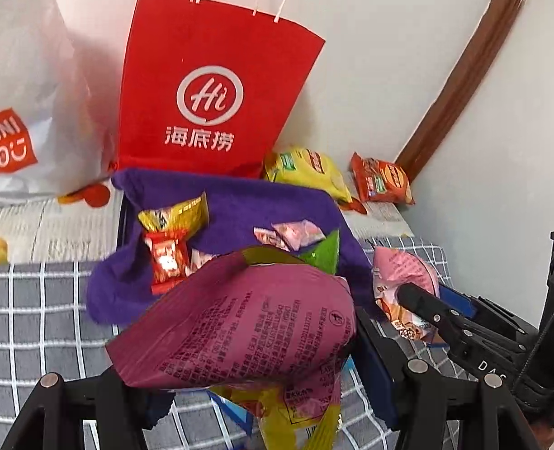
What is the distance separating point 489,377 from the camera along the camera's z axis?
0.201 ft

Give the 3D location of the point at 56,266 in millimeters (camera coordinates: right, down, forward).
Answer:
(-246, 43, 236)

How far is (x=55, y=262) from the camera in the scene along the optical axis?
238mm

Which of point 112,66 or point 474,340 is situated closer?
point 474,340

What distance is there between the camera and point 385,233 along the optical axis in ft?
1.801

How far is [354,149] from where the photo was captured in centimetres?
65.1

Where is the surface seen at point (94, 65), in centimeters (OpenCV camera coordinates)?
(-27.3, -24.7, 30.2)

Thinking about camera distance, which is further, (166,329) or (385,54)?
(385,54)

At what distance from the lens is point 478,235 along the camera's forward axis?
550 mm

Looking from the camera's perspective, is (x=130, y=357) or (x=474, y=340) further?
(x=474, y=340)

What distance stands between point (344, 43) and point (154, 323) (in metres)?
0.540

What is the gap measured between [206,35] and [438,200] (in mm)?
668

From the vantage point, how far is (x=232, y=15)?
24.1 centimetres

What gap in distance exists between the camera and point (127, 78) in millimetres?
257

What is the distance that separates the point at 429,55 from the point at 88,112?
682mm

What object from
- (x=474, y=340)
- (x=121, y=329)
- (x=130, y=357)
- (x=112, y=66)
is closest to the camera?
(x=130, y=357)

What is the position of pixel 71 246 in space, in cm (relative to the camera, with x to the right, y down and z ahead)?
(-24.9, 2.3, 27.0)

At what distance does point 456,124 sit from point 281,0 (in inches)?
21.14

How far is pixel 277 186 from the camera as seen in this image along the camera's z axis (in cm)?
44.8

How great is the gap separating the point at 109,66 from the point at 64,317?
1.166 ft

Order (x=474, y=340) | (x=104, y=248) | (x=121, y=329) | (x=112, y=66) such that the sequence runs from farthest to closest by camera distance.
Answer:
(x=112, y=66) > (x=104, y=248) > (x=121, y=329) > (x=474, y=340)

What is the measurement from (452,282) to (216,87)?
679 millimetres

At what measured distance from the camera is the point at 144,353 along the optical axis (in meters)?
0.067
